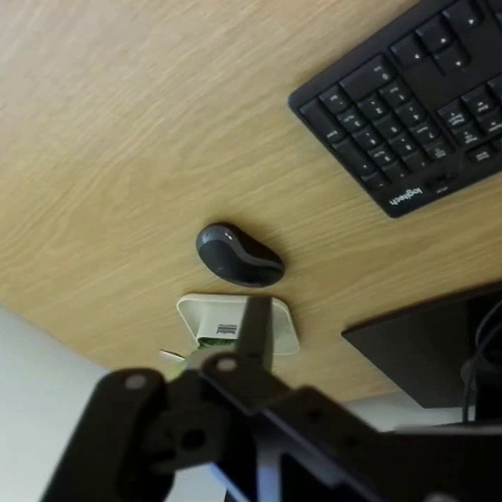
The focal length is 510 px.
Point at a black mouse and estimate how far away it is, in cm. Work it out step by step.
Location: (238, 254)
Edges: (199, 233), (275, 283)
Size in the image = sqrt((275 - 199)^2 + (283 - 233)^2) = 91 px
Actual size: about 9.7 cm
Depth = focal length * actual size / size in the image = 510 * 9.7 / 91 = 54.4 cm
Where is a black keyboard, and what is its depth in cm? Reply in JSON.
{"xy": [486, 76], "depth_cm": 34.6}
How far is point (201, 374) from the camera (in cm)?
11.2
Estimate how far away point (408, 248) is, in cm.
51.5
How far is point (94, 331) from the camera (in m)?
0.744
